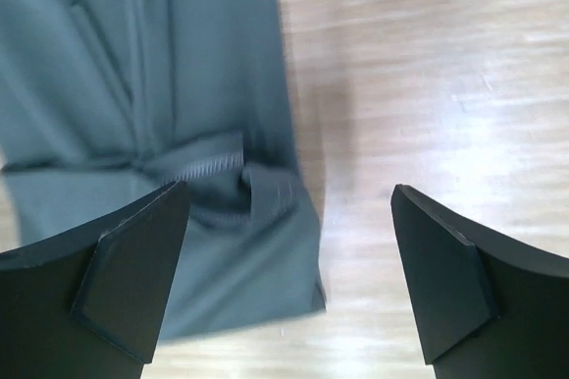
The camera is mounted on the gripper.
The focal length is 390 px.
The grey cloth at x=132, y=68 lies roughly 14.6 cm from the fingertips.
